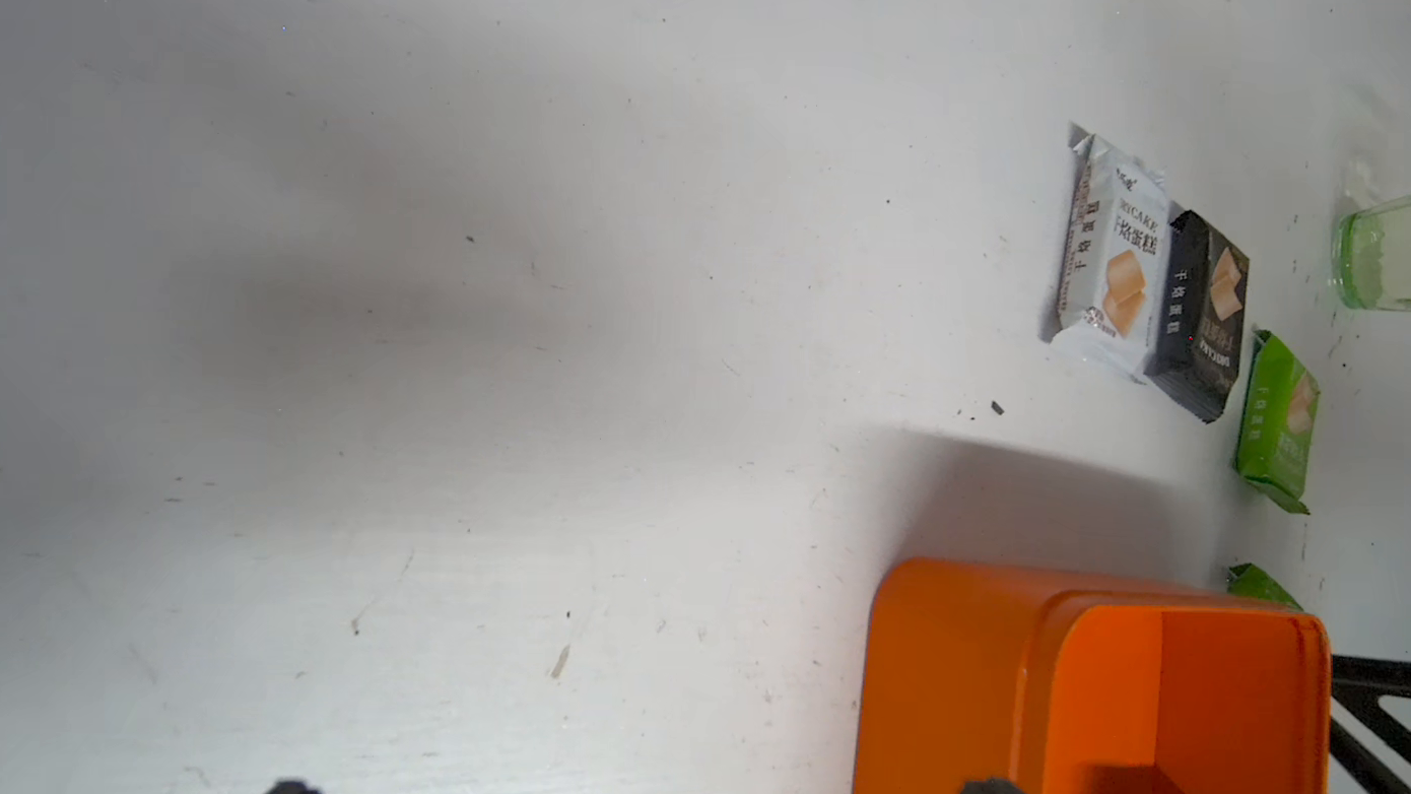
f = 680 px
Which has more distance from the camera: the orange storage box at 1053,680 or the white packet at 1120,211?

The white packet is deeper.

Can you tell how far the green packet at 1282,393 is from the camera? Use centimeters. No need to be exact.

Roughly 34 centimeters from the viewpoint.

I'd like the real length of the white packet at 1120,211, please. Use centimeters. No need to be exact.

Roughly 8 centimeters at its longest.

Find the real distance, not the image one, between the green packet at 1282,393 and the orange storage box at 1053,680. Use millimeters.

roughly 289 millimeters

